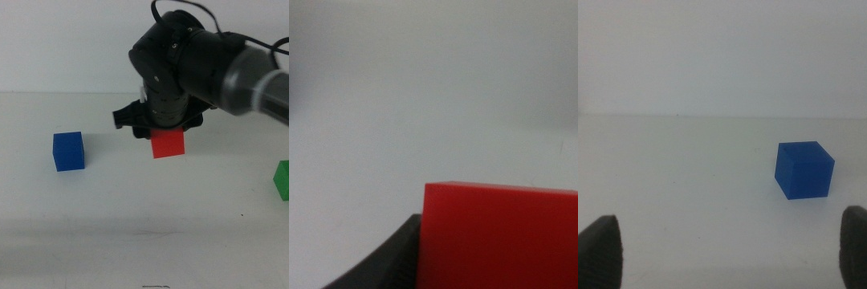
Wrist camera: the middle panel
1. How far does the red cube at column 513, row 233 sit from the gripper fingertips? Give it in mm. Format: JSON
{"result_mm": 23}
